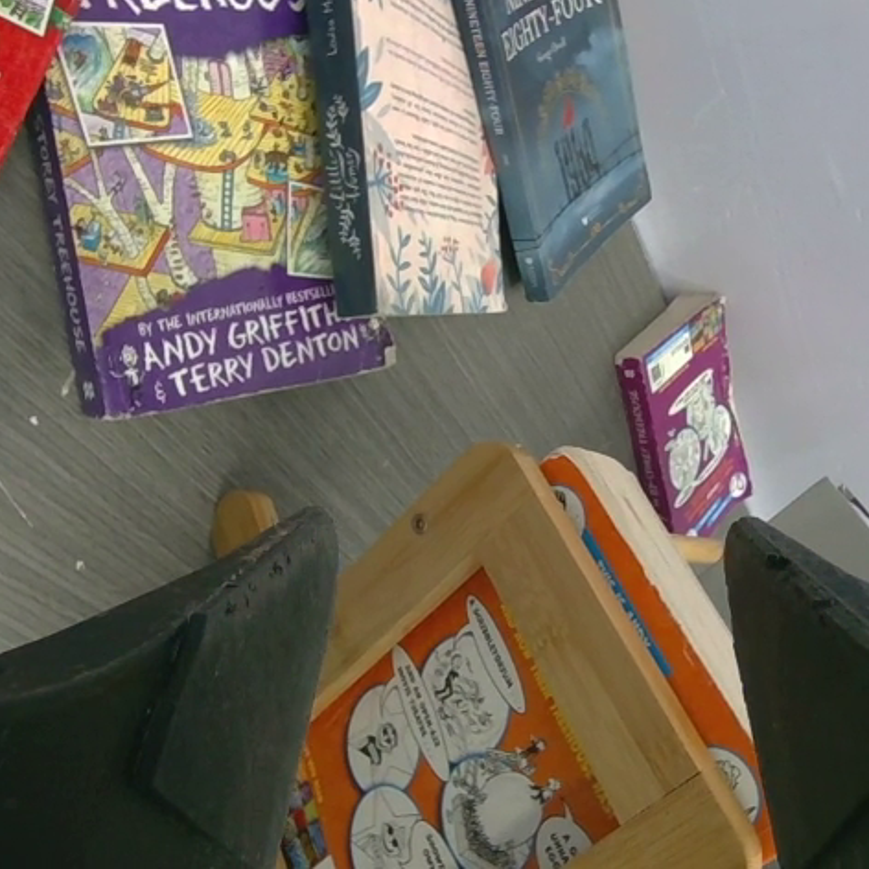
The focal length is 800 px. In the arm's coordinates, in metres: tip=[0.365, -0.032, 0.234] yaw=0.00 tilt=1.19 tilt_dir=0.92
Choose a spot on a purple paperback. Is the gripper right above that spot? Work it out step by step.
Purple paperback: pixel (175, 122)
Where the gripper would land: (6, 469)
Error right in the image ≈ 0.046 m
Error up in the image ≈ 0.124 m
Image right, in the arm's axes = (cos(yaw), sin(yaw)) = (cos(0.00), sin(0.00)) = (1.000, 0.000)
Image up, in the arm's axes = (-sin(yaw), cos(yaw)) = (0.000, 1.000)
Move = error right · image right + error up · image up = 0.046 · (1.000, 0.000) + 0.124 · (0.000, 1.000) = (0.046, 0.124) m
Goal = tip + move = (0.365, -0.032) + (0.046, 0.124) = (0.411, 0.092) m
Length of the move = √(0.046² + 0.124²) = 0.132 m
Lined up (within 0.02 m)? 0.132 ≥ 0.02, so no
